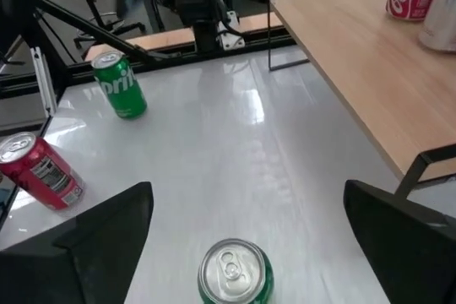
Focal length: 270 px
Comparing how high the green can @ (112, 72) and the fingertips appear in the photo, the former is higher.
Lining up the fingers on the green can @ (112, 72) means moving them 20.5 centimetres to the left and 1.9 centimetres up.
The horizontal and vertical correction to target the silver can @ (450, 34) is 24.1 centimetres to the right and 7.3 centimetres up.
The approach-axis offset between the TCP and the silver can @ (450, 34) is 23.2 centimetres.
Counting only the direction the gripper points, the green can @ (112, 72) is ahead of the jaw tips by 40.0 centimetres.
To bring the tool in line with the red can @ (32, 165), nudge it left.
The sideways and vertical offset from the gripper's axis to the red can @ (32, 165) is 26.5 centimetres to the left and 8.7 centimetres down.
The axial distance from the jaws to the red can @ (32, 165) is 23.6 centimetres.
